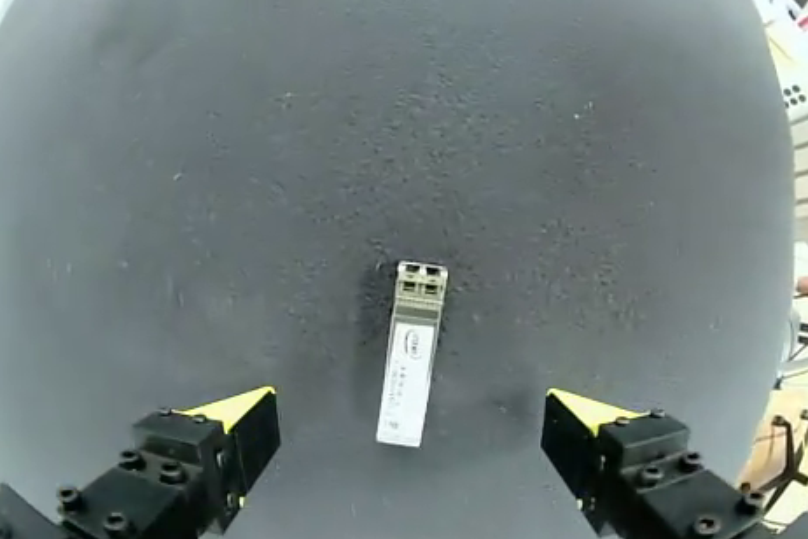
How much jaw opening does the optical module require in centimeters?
1.4 centimetres
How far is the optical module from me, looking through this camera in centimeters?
10.3 centimetres
